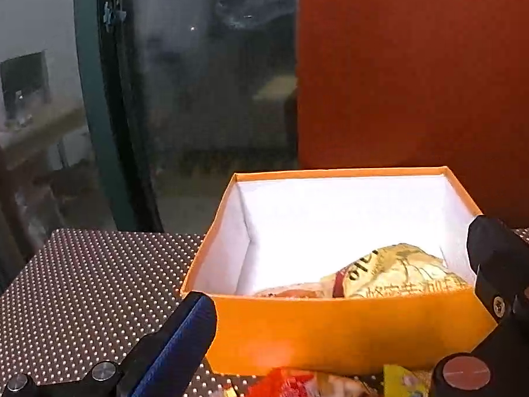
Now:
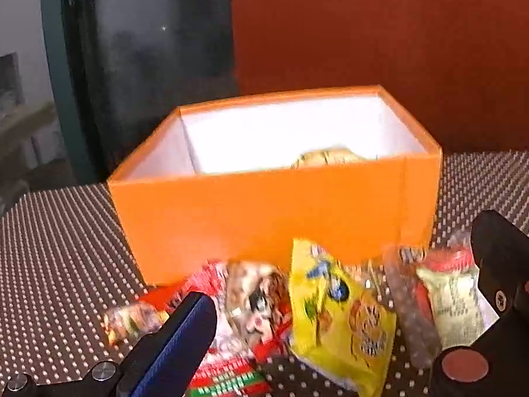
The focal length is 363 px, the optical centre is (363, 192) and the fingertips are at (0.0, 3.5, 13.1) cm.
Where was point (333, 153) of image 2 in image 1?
[408, 258]
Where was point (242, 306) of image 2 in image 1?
out of view
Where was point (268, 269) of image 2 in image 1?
[355, 386]
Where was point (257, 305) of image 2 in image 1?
out of view
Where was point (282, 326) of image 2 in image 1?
out of view
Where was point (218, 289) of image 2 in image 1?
out of view
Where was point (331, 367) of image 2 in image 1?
out of view
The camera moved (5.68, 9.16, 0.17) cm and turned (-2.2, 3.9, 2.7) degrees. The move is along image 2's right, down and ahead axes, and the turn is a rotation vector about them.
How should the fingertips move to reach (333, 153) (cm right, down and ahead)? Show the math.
Same point in image 1: (408, 258)
Lens distortion: small
Without the rotation = (408, 258) rotated by (2.2, -3.9, -2.7) degrees = (386, 242)
Shift in y = 242 − 153 = 89 px
Pixels from centre = 242 − 192 = 50 px
Depth = (focal length × move down − pixels from centre × move ahead) ÷ shift = (363 × 9.16 − 50 × 0.17) ÷ 89 = (3325.08 − 8.5) ÷ 89 = 3316.58 ÷ 89 = 37.3 cm
Right of the camera = (x − centre x) × depth ÷ focal length = (333 − 363) × 37.3 ÷ 363 = -3.1 cm
Down from the camera = (y − centre y) × depth ÷ focal length = (153 − 192) × 37.3 ÷ 363 = -4.0 cm
Offset = (right, down, depth) − fingertips = (-3.1, -4.0, 37.3) − (0.0, 3.5, 13.1) = (-3.1, -7.5, 24.2) cm
If I closed now, would that point be between the fingertips? no
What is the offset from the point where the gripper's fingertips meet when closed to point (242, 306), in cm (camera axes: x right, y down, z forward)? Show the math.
Same point in image 1: out of view, so can't triangulate
Estimated depth ≈ 23.9 cm
Right of the camera ≈ -8.6 cm
Down from the camera ≈ 8.1 cm
Offset = (right, down, depth) − fingertips = (-8.6, 8.1, 23.9) − (0.0, 3.5, 13.1) = (-8.6, 4.6, 10.8) cm
If I closed now, would that point be between the fingertips? no
